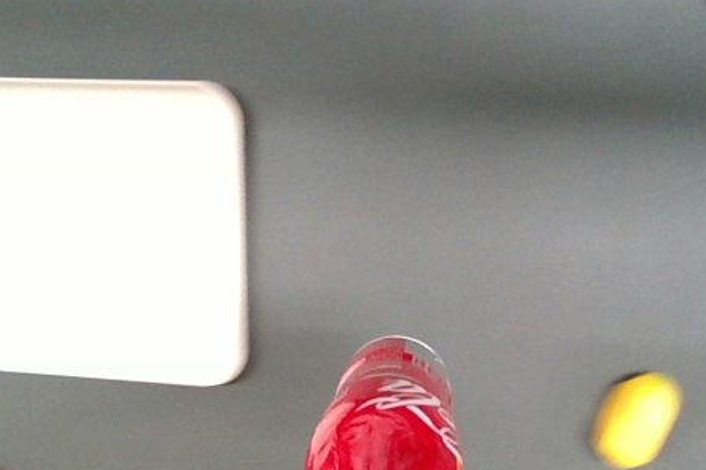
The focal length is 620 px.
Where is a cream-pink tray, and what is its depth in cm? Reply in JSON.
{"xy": [61, 229], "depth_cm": 53.9}
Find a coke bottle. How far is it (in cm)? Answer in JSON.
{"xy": [380, 445], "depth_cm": 16.4}
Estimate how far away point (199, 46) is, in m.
0.497
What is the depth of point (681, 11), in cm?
45.8
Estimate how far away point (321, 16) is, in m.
0.483
